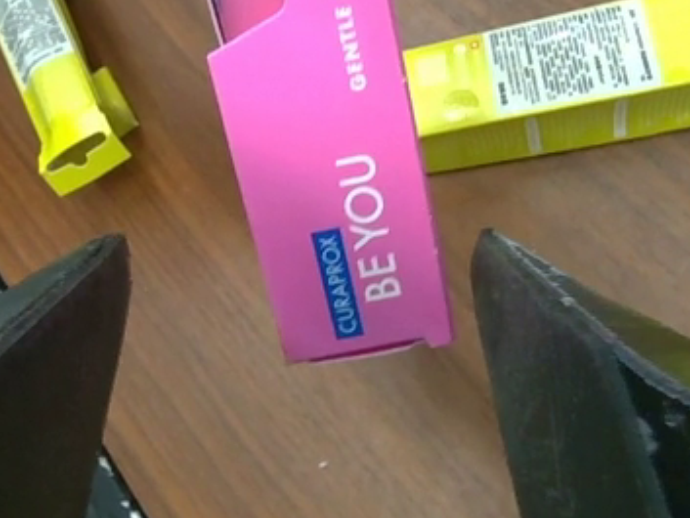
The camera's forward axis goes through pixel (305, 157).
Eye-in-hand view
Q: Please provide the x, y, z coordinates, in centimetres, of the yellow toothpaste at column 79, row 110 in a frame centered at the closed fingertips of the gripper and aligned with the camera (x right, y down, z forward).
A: (-9.2, -3.7, 16.9)
